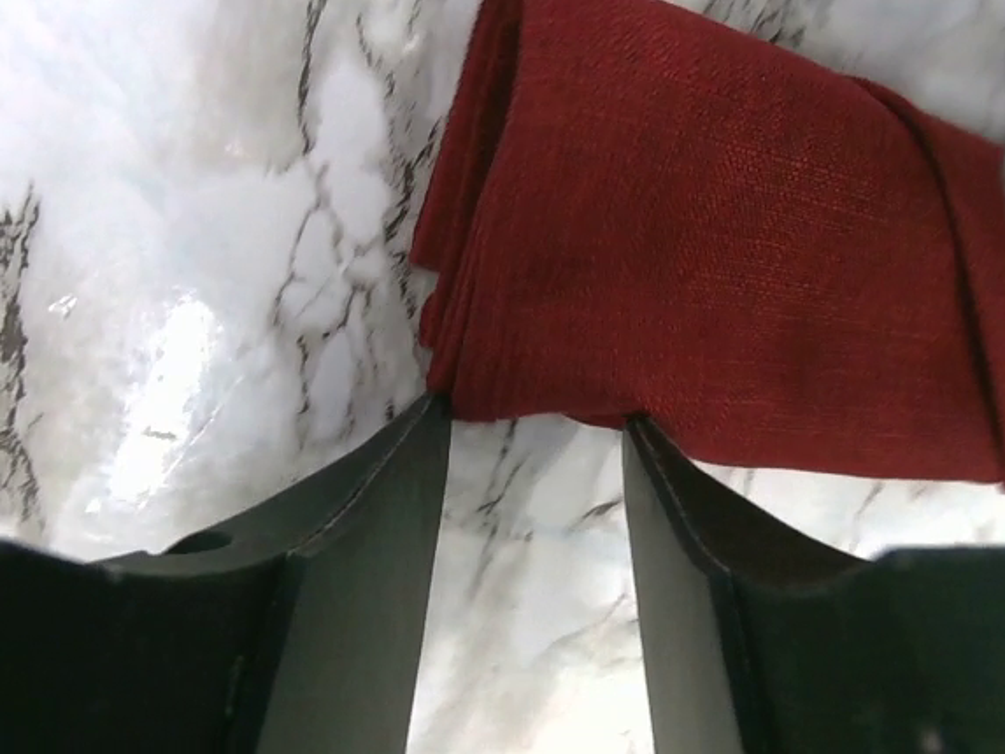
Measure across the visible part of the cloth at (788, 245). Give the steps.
Real span ≈ 8.8 cm
Endpoints: (751, 465), (819, 67)
Span in pixels = √((819 − 751)² + (465 − 67)²) = 404 px
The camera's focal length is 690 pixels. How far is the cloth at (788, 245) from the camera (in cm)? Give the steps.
Depth = focal length × real span / span in pixels = 690 × 8.8 / 404 = 15.0 cm
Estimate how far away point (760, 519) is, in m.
0.088
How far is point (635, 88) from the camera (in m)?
0.124
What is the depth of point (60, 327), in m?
0.124
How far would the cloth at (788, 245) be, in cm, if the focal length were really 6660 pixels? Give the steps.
Depth = focal length × real span / span in pixels = 6660 × 8.8 / 404 = 145.1 cm
